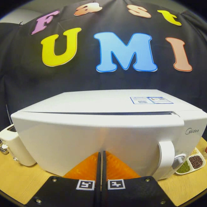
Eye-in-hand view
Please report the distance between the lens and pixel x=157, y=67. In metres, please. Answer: About 0.510m
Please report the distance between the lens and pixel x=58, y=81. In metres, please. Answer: About 0.600m
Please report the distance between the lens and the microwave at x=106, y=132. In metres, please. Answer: About 0.122m
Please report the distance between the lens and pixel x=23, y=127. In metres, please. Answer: About 0.155m
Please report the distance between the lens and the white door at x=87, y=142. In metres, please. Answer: About 0.132m
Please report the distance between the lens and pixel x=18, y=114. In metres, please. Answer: About 0.160m
